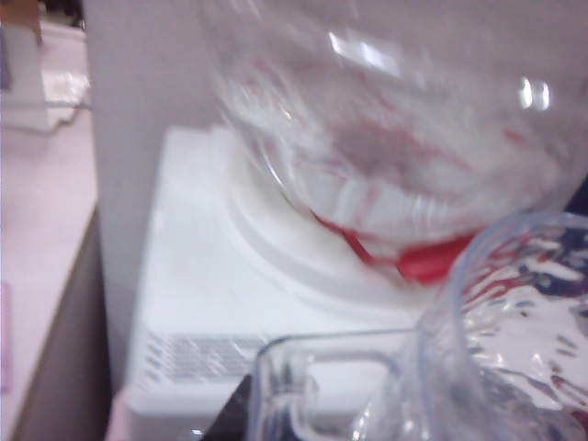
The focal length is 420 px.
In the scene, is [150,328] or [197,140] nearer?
[150,328]

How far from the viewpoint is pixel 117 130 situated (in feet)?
1.350

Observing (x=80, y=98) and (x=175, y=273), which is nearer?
(x=175, y=273)

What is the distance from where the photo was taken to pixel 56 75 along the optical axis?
0.900m

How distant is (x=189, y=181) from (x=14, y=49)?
1.973 feet

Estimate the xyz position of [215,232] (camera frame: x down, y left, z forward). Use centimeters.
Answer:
(0.8, 5.9, 28.6)

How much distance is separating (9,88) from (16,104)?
29 mm

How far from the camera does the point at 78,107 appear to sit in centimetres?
82.9

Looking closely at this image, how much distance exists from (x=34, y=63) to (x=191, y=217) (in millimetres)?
658

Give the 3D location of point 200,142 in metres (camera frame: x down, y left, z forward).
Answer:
(-0.075, 0.096, 0.398)

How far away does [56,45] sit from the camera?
41.19 inches

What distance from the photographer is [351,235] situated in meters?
0.259

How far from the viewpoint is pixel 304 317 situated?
0.246 meters

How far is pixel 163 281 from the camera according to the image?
0.799 feet

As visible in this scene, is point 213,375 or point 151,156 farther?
point 151,156

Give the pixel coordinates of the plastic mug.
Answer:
[441,368]

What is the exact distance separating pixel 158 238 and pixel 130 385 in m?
0.102

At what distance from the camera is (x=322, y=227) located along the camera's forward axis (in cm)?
27.6
